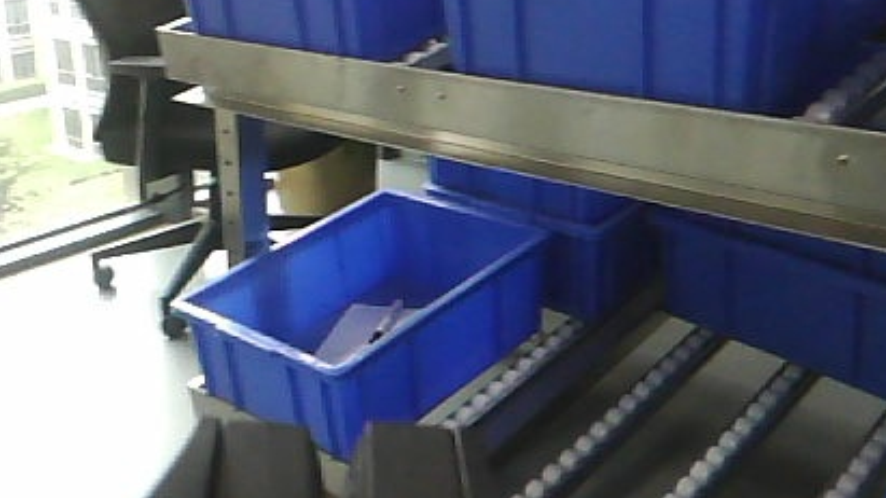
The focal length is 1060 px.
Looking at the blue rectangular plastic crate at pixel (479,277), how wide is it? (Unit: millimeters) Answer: About 530mm, judging by the image.
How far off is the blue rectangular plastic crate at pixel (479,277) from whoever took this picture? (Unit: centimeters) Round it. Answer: Roughly 143cm from the viewpoint.
